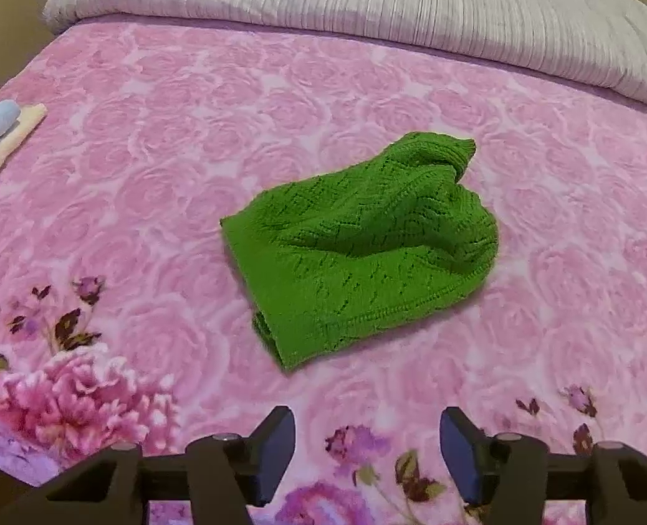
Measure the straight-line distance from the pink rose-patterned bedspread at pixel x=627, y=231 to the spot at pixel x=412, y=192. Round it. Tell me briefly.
Somewhere around 16 inches.
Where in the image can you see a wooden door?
I can't answer that: there isn't a wooden door in the photo.
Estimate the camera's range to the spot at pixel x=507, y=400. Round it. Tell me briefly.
18 inches.
